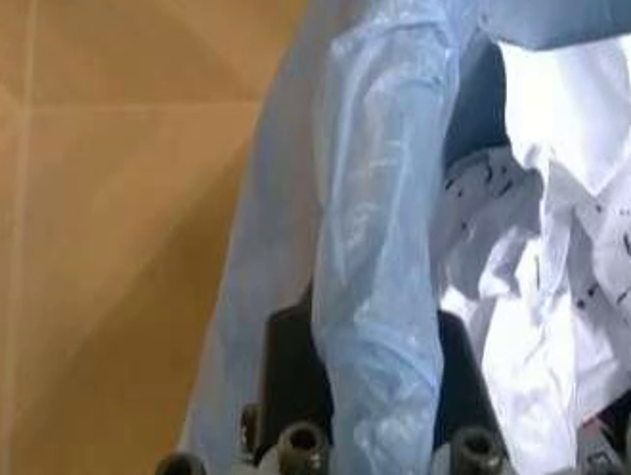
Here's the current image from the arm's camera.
Depth reading at pixel (113, 259)? Measure in inches. Roughly 18.1 inches
Could you estimate how far pixel (530, 52) is from the camera? Measure in inches. Roughly 6.7 inches
which is nearer, pixel (178, 119) or pixel (60, 349) Pixel (60, 349)
If I'm looking through this camera, how far away is pixel (104, 234)? Measure in inches. Roughly 18.3 inches
Which is nearer to the camera, would you say: pixel (194, 159) or pixel (576, 330)? Pixel (576, 330)
Using depth, how far is pixel (194, 159) from pixel (530, 52)? Measure in inches. Roughly 14.4 inches
